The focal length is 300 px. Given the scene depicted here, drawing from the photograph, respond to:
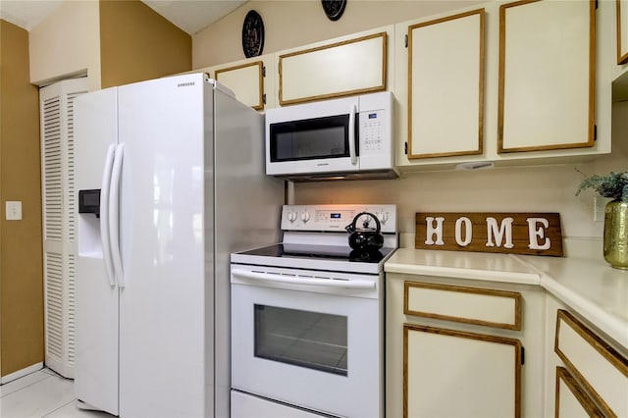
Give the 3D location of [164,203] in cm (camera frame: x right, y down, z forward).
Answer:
(-69, -3, 137)

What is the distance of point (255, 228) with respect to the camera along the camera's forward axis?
5.65 ft

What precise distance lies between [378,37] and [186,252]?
4.73ft

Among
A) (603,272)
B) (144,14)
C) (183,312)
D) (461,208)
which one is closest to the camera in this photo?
(603,272)

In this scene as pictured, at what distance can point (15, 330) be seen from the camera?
2.01 metres

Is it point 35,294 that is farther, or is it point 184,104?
point 35,294

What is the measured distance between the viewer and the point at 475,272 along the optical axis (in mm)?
1130

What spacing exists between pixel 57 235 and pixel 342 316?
6.91ft

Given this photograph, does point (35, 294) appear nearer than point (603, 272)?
No

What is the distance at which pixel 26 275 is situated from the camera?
2.07 meters

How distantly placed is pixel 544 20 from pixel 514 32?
0.36 ft

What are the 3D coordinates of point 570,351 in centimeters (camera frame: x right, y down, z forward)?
(74, 41, 85)

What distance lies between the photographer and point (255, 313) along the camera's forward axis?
1461 millimetres

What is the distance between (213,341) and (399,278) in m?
0.90

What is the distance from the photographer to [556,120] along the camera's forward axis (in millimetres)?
1263

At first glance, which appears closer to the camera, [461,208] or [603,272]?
[603,272]

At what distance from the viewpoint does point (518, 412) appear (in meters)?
1.08

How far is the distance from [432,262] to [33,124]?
2773mm

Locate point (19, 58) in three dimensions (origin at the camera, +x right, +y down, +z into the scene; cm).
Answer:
(-202, -103, 203)

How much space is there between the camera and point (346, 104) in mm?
1569

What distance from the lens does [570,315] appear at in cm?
88

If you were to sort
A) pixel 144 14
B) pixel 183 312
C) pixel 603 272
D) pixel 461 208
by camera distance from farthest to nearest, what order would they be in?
pixel 144 14 > pixel 461 208 > pixel 183 312 > pixel 603 272

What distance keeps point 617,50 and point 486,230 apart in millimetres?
900
